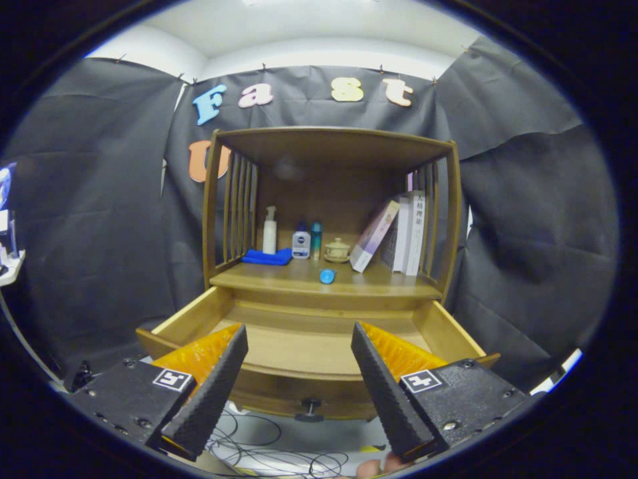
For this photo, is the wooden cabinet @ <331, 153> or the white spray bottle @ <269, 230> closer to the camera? wooden cabinet
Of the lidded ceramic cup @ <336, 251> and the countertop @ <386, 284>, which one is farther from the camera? lidded ceramic cup
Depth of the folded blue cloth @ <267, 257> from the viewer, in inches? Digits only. 24.2
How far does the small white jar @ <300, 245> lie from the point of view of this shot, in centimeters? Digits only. 70.6
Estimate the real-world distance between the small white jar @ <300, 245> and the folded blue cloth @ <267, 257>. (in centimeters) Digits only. 13.4
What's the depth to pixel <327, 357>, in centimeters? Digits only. 34.9
